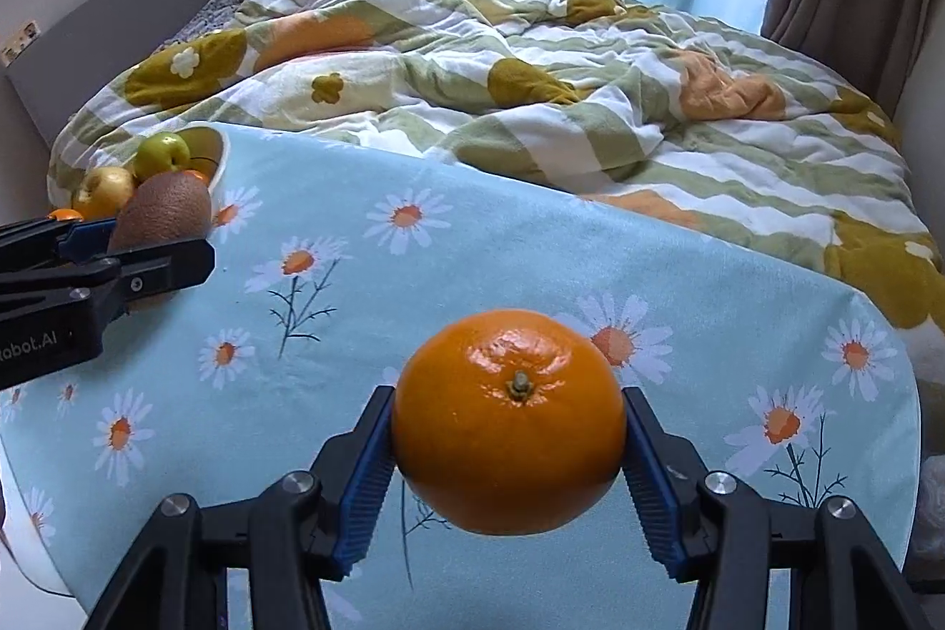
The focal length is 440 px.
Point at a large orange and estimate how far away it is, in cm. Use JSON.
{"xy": [510, 425], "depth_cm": 8.5}
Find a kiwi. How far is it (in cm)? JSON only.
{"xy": [168, 209], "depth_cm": 13.0}
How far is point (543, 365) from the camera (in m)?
0.093
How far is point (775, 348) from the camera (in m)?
0.204
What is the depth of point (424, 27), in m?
0.792
